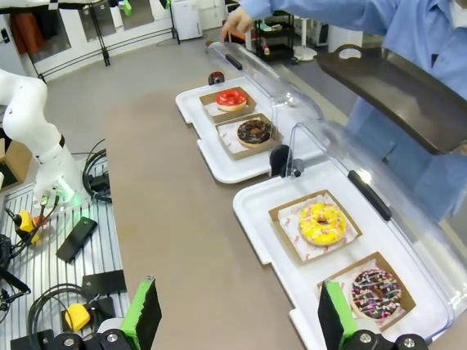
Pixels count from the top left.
Is it the dark sprinkled donut at x=375, y=289 or the red donut at x=231, y=100 that's farther from the camera? the red donut
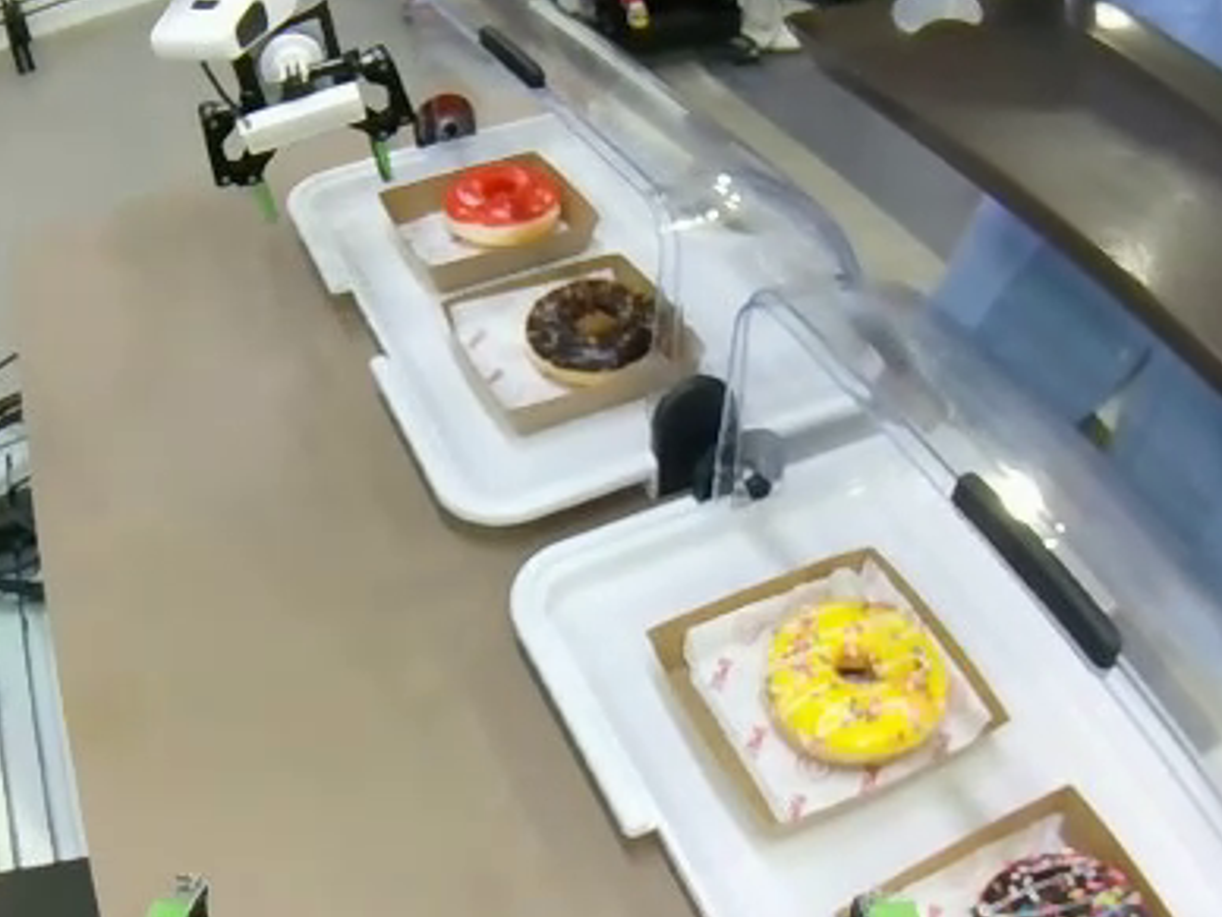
Is it the red donut at x=499, y=206 or the yellow donut at x=855, y=672 that's farther from the camera? the red donut
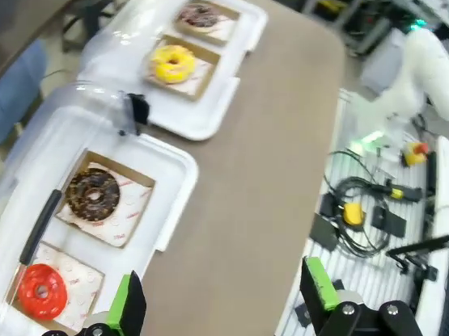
Is it the chocolate donut at x=93, y=190 or the box at x=192, y=89 that's farther from the camera? the box
